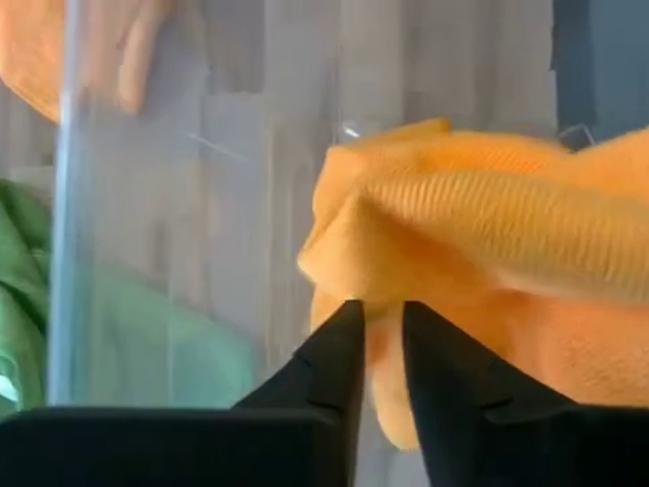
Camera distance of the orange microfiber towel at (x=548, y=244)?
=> 96 mm from the camera.
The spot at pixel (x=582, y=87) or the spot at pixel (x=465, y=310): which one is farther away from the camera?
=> The spot at pixel (x=582, y=87) is further away.
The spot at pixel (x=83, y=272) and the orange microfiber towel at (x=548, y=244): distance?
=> Around 275 mm, point to point.
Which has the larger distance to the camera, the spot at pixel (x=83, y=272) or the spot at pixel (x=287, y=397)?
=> The spot at pixel (x=83, y=272) is more distant.
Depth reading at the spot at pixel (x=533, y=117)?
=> 263 mm.
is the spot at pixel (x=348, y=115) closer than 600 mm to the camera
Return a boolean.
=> True
